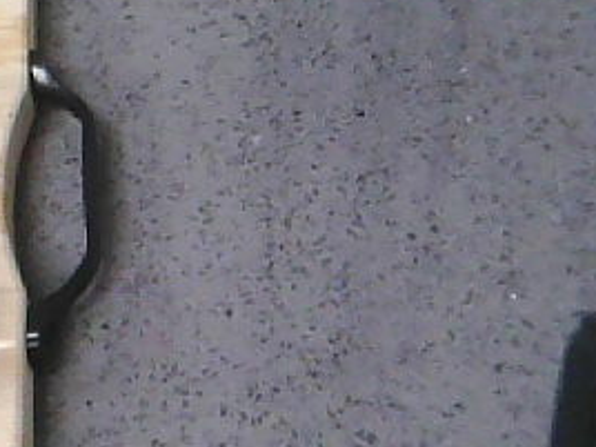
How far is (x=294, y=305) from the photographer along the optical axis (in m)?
0.31

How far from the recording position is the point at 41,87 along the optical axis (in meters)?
0.35

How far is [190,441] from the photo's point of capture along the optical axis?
0.29m

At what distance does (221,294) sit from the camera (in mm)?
315

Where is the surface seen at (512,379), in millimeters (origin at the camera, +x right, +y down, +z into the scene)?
(56, 40, 302)

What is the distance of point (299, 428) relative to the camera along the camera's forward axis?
0.29 metres

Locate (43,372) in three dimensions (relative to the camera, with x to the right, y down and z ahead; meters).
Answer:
(-0.070, 0.041, 0.301)

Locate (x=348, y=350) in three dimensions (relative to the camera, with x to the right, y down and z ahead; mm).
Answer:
(13, 34, 306)

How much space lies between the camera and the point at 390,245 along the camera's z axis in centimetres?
32.5

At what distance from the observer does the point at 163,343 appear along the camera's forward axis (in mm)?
306

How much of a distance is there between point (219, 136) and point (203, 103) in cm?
1.6

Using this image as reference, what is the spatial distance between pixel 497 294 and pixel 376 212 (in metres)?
0.04

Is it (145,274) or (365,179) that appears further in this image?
(365,179)

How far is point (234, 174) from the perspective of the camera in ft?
1.11

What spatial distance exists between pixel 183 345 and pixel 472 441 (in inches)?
3.13

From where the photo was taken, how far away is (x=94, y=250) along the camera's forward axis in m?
0.31

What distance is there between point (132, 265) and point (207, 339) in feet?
0.11

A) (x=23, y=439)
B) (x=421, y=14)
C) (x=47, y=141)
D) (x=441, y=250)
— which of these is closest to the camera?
(x=23, y=439)

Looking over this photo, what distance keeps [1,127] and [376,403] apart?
0.455 ft

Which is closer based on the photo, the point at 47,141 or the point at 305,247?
the point at 305,247

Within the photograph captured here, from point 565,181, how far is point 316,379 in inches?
3.96

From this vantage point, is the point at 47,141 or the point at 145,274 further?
the point at 47,141

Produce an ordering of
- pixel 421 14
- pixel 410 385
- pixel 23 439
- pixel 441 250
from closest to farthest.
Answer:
pixel 23 439, pixel 410 385, pixel 441 250, pixel 421 14
